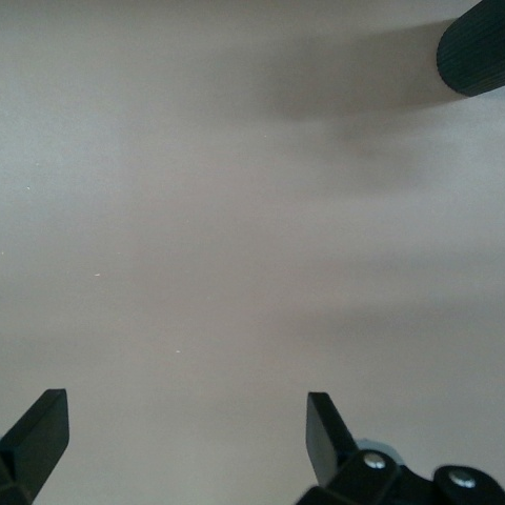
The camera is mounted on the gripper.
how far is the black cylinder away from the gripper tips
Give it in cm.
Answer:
43.7 centimeters.
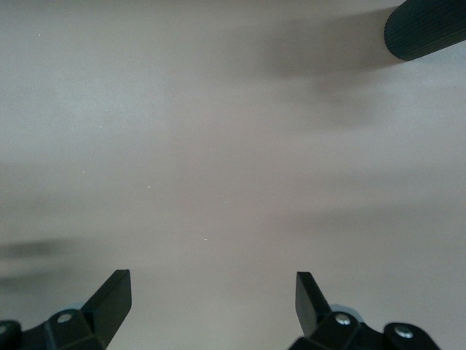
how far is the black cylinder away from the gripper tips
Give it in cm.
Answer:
44.7 centimeters.
